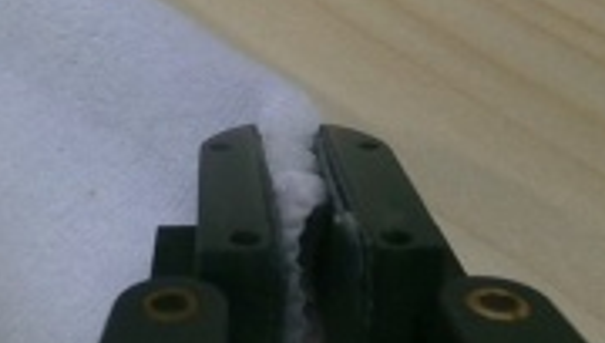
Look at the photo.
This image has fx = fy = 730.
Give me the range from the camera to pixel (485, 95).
approximately 125 millimetres
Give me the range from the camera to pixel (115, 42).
approximately 127 millimetres
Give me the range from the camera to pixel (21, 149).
approximately 112 millimetres
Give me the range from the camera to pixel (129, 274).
approximately 98 millimetres
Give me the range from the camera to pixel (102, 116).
approximately 113 millimetres
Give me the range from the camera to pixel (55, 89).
approximately 119 millimetres
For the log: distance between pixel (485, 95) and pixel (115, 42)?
approximately 64 millimetres
